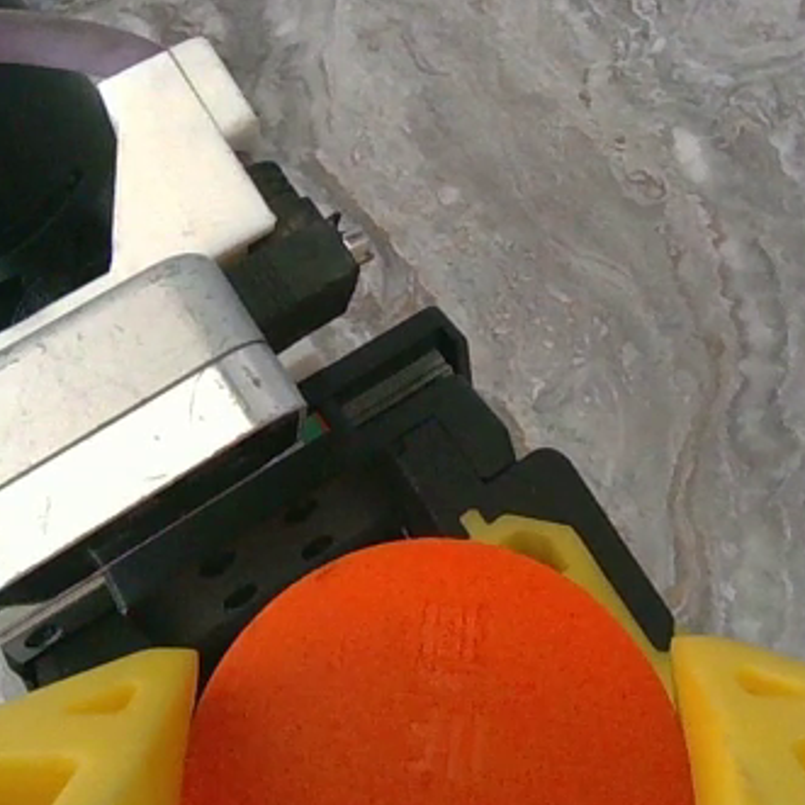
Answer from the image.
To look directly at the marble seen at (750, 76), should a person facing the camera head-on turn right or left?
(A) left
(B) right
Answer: (A) left
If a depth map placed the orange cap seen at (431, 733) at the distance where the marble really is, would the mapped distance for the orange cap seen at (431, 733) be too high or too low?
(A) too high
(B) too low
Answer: (A) too high
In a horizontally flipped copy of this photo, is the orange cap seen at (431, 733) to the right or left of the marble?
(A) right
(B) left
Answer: (A) right
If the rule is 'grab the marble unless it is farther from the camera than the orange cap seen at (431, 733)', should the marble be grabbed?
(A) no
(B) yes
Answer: (A) no
